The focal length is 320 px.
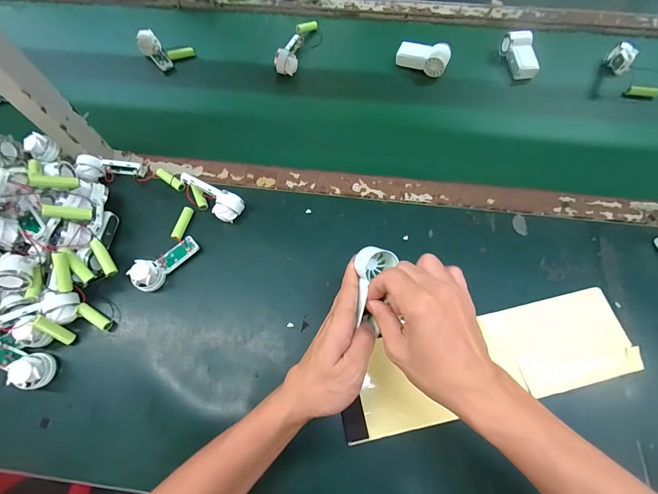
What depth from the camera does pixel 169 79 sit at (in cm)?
62.5

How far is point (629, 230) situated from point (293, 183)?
0.50 meters

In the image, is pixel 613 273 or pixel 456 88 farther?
pixel 456 88

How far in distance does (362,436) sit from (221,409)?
6.73 inches

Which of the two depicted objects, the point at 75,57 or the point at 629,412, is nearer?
the point at 629,412

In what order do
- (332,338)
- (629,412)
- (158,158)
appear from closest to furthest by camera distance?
(332,338)
(629,412)
(158,158)

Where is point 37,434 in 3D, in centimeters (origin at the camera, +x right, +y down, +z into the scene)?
(-35.0, 22.5, 38.7)

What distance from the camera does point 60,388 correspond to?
1.353 feet

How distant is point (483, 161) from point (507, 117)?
3.48 inches

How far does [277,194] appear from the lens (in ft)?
1.65

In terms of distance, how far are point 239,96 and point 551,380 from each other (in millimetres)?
688

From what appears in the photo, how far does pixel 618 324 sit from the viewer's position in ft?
1.36

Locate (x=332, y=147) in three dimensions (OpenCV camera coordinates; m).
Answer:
(0.007, -0.213, 0.693)

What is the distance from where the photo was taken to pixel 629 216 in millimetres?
476

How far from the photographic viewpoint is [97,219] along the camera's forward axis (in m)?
0.44

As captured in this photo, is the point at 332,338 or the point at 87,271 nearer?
the point at 332,338

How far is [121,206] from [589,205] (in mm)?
709

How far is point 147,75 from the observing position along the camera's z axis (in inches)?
24.08

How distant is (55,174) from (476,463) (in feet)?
2.21

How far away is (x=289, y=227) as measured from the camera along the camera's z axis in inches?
18.65

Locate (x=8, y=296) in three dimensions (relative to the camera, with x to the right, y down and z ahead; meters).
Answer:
(-0.413, 0.064, 0.415)

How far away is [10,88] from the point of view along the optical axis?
378 mm

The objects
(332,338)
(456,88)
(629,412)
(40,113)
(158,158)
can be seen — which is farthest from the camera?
(456,88)
